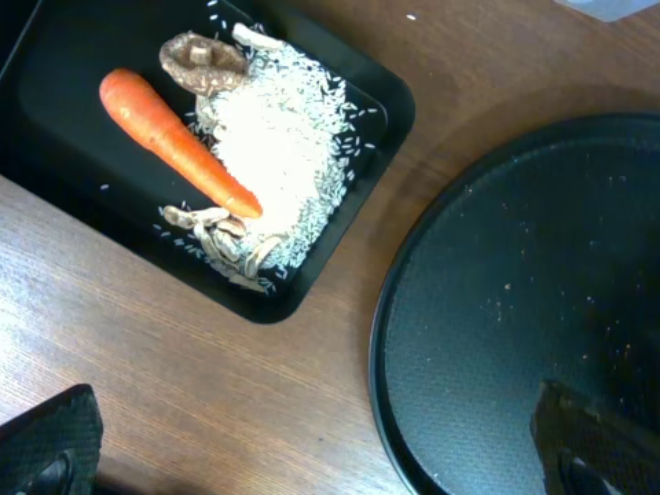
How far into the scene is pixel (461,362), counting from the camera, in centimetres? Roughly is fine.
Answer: About 36 centimetres.
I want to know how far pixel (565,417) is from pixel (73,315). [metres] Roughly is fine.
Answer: Looks like 0.34 metres.
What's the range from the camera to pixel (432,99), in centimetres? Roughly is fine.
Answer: The depth is 33 centimetres.
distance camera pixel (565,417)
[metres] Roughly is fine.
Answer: I'd say 0.08 metres.
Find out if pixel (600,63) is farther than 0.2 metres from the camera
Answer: yes
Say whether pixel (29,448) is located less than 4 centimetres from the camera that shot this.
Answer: no
